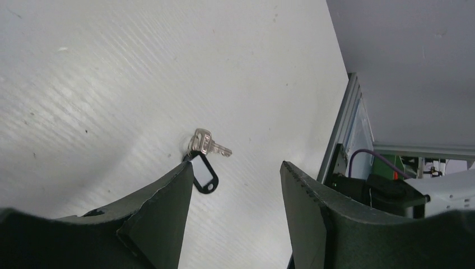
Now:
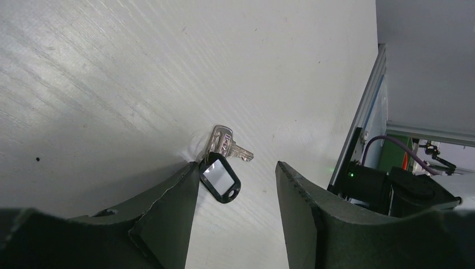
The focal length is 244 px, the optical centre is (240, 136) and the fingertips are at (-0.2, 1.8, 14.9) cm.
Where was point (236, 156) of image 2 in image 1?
[216, 152]
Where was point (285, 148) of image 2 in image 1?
[263, 151]
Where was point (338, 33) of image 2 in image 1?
[302, 64]
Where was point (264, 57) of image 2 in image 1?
[236, 79]
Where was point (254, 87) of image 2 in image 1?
[228, 100]
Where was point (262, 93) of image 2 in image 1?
[236, 105]
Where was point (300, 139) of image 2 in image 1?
[276, 146]
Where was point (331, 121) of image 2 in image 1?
[307, 134]
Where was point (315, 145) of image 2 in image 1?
[292, 152]
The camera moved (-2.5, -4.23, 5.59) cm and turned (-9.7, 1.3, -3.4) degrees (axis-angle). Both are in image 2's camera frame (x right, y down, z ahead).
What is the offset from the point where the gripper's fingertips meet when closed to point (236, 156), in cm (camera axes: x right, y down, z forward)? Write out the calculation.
Same point in image 1: (216, 152)
Lens distortion: small
Without the rotation = (216, 152) rotated by (9.7, -1.3, 3.4) degrees = (211, 109)
Disparity in y = 109 − 156 = -47 px
Pixels from centre = 109 − 136 = -27 px
Depth = (focal length × move down − pixels from centre × move ahead) / disparity = (244 × (-4.23) − (-27) × 5.59) / (-47) = (-1032.12 − (-150.93)) / (-47) = -881.19 / (-47) = 18.7 cm
Right of the camera = (x − centre x) × depth / focal length = (236 − 240) × 18.7 / 244 = -0.3 cm
Down from the camera = (y − centre y) × depth / focal length = (156 − 136) × 18.7 / 244 = 1.5 cm
From the fingertips = (right, down, depth) − fingertips = (-0.3, 1.5, 18.7) − (-0.2, 1.8, 14.9) = (-0.1, -0.3, 3.8) cm
Would closing now pinch that exact spot? no
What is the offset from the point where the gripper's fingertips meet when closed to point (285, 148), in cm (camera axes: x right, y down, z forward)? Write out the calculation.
Same point in image 1: (263, 151)
Lens distortion: small
Without the rotation = (263, 151) rotated by (9.7, -1.3, 3.4) degrees = (258, 111)
Disparity in y = 111 − 148 = -37 px
Pixels from centre = 111 − 136 = -25 px
Depth = (focal length × move down − pixels from centre × move ahead) / disparity = (244 × (-4.23) − (-25) × 5.59) / (-37) = (-1032.12 − (-139.75)) / (-37) = -892.37 / (-37) = 24.1 cm
Right of the camera = (x − centre x) × depth / focal length = (285 − 240) × 24.1 / 244 = 4.4 cm
Down from the camera = (y − centre y) × depth / focal length = (148 − 136) × 24.1 / 244 = 1.2 cm
From the fingertips = (right, down, depth) − fingertips = (4.4, 1.2, 24.1) − (-0.2, 1.8, 14.9) = (4.6, -0.6, 9.2) cm
Would closing now pinch that exact spot? no
